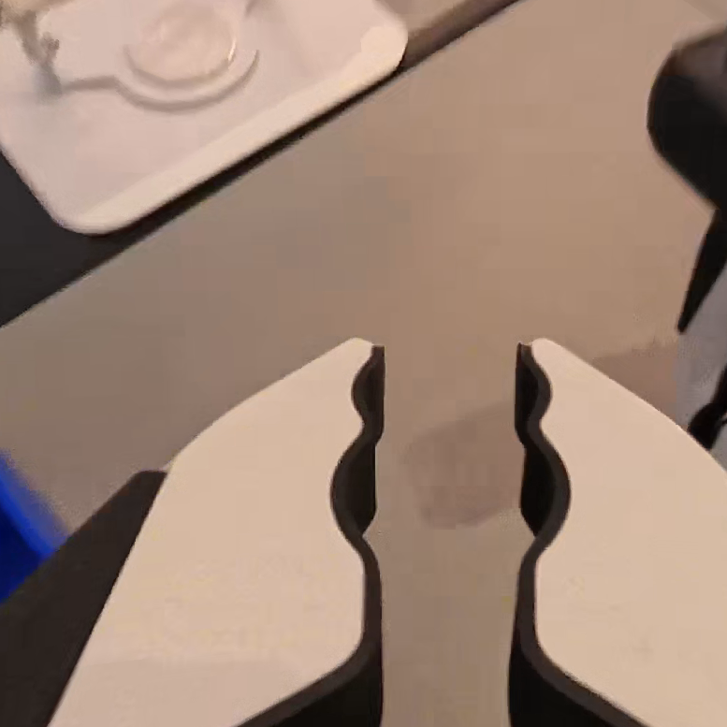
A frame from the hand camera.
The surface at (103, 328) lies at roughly 15.4 inches from the camera.
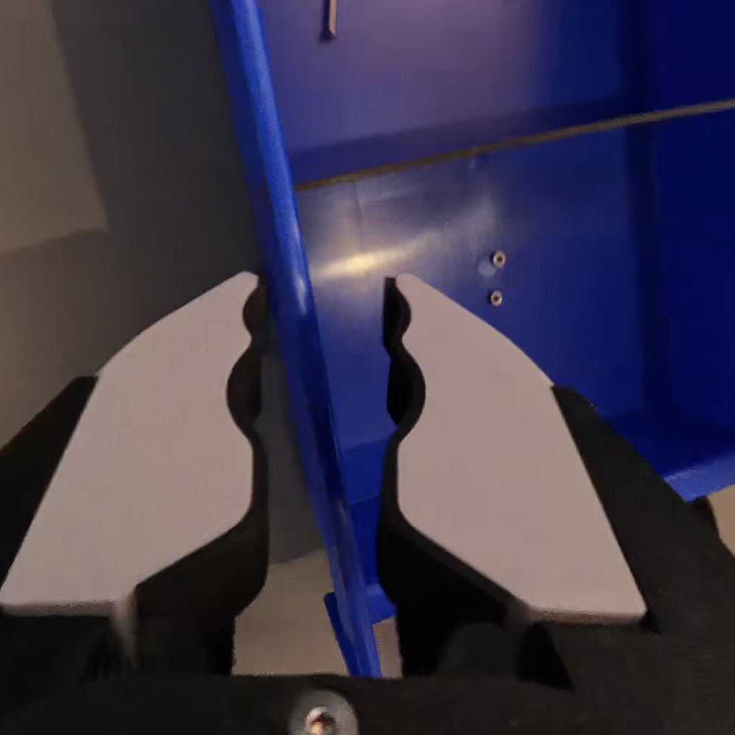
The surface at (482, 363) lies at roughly 4.0 inches from the camera.
